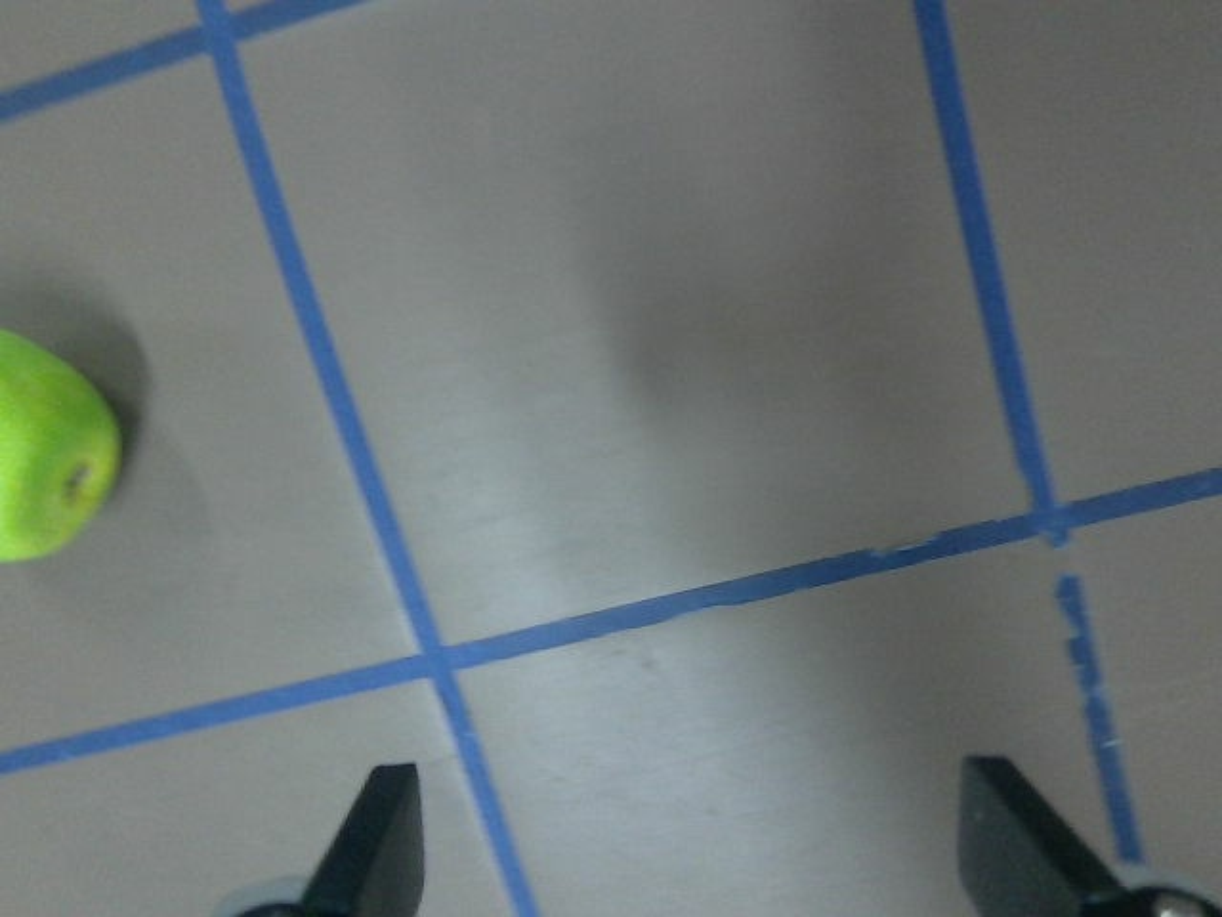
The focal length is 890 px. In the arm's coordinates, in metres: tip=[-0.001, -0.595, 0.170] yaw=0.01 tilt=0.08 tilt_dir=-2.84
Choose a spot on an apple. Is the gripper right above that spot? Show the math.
Apple: at (62, 444)
Spot straight below the gripper: (688, 549)
Error right in the image: about -0.212 m
Error up in the image: about 0.047 m
Image right, in the arm's axes = (cos(yaw), sin(yaw)) = (cos(0.01), sin(0.01)) = (1.000, 0.010)
Image up, in the arm's axes = (-sin(yaw), cos(yaw)) = (-0.010, 1.000)
Move = error right * image right + error up * image up = -0.212 * (1.000, 0.010) + 0.047 * (-0.010, 1.000) = (-0.212, 0.045) m
Target = tip + move = (-0.001, -0.595) + (-0.212, 0.045) = (-0.213, -0.550) m
Distance to move = sqrt((-0.212)^2 + 0.045^2) = 0.217 m
Lined up (within 0.02 m)? 0.217 >= 0.02, so no
